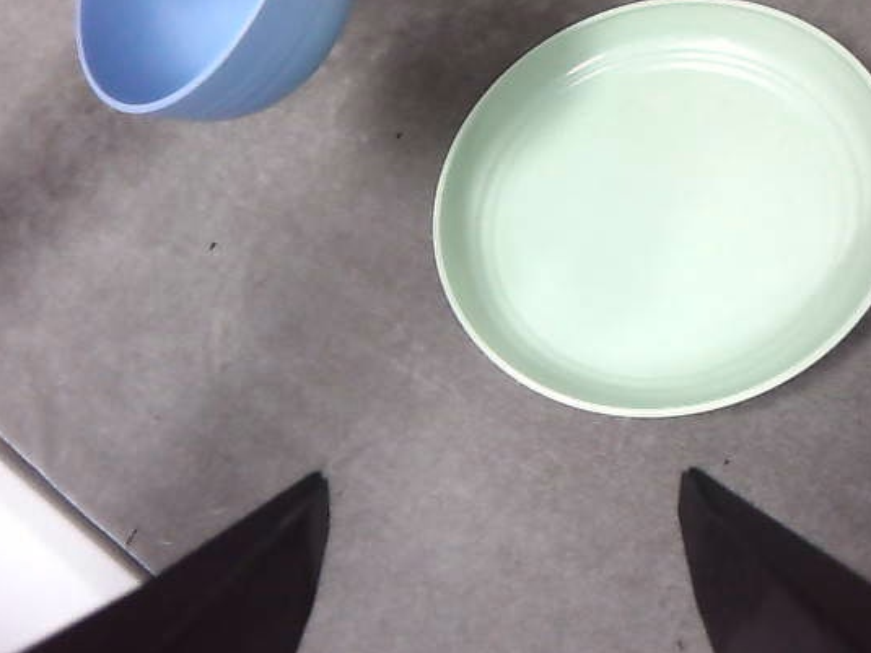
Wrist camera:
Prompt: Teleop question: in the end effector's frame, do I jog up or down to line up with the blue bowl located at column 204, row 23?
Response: up

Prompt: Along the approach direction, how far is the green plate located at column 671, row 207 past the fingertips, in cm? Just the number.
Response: 22.8

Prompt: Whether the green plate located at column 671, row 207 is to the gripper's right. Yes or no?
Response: Yes.

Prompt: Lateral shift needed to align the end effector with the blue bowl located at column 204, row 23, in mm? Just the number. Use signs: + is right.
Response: -136

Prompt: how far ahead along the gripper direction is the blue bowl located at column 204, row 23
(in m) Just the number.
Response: 0.260

